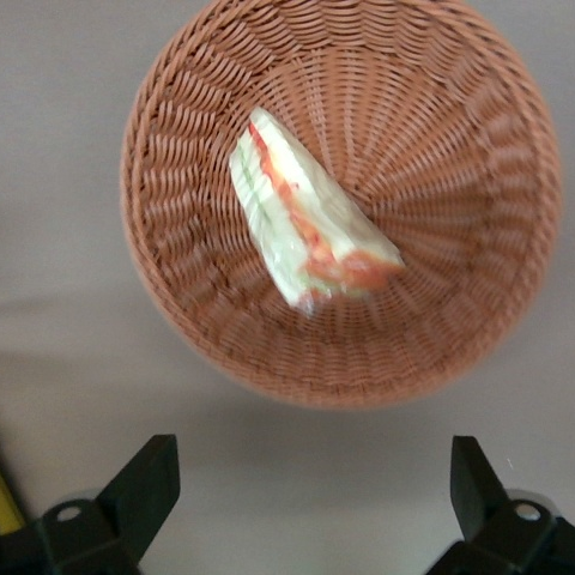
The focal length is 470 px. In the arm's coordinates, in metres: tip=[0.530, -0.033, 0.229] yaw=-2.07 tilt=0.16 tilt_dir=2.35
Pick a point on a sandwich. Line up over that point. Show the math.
Sandwich: at (308, 227)
Spot straight below the gripper: (349, 269)
Error right in the image ≈ -0.017 m
Error up in the image ≈ 0.057 m
Image right, in the arm's axes = (cos(yaw), sin(yaw)) = (cos(-2.07), sin(-2.07)) = (-0.479, -0.878)
Image up, in the arm's axes = (-sin(yaw), cos(yaw)) = (0.878, -0.479)
Move = error right × image right + error up × image up = -0.017 × (-0.479, -0.878) + 0.057 × (0.878, -0.479) = (0.058, -0.012) m
Target = tip + move = (0.530, -0.033) + (0.058, -0.012) = (0.588, -0.045) m
Distance to move = √(0.058² + (-0.012)²) = 0.059 m
Lined up before moving (within 0.02 m)? 0.059 ≥ 0.02, so no
